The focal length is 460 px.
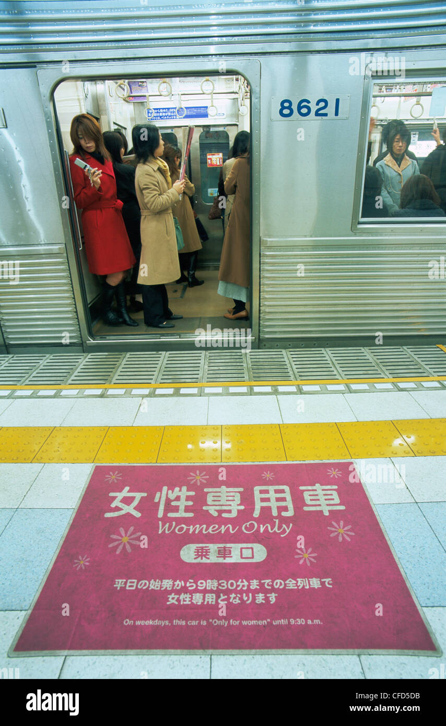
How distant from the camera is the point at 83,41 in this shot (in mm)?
3695

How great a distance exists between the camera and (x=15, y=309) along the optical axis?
4609 millimetres

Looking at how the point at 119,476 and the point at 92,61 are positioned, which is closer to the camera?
the point at 119,476

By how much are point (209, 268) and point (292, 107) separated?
4057mm

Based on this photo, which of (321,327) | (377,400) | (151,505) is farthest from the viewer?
(321,327)

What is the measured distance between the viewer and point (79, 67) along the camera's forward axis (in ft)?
12.4

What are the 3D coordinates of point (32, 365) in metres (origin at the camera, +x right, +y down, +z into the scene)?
(-1.90, 0.03, 4.54)

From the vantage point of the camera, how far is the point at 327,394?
12.6ft

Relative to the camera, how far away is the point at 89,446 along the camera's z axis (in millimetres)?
3223

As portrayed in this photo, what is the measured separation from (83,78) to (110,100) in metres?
3.21

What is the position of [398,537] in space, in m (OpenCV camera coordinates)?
(0.93, 0.92, 2.40)

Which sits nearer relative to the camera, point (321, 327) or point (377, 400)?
point (377, 400)

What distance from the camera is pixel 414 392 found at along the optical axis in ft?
12.5

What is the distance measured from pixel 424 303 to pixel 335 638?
11.4 ft

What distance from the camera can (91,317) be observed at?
16.9ft

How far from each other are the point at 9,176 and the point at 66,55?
1.13 meters

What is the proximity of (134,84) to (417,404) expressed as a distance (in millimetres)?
6376

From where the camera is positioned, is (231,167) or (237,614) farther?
(231,167)

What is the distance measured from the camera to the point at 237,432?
3.32 metres

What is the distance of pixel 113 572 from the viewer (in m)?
2.25

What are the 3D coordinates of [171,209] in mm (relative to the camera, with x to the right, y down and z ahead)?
(-530, -1563, 4641)

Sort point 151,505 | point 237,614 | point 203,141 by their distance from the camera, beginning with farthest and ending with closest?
1. point 203,141
2. point 151,505
3. point 237,614

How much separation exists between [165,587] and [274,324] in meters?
2.94
